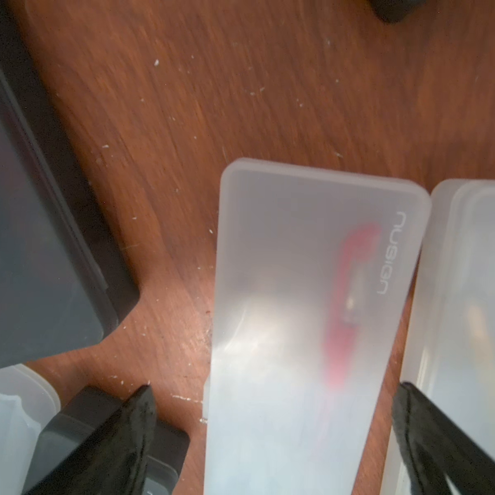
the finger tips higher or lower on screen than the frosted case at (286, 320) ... lower
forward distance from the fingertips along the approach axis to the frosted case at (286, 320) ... 3.1 cm
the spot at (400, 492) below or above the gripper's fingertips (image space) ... below
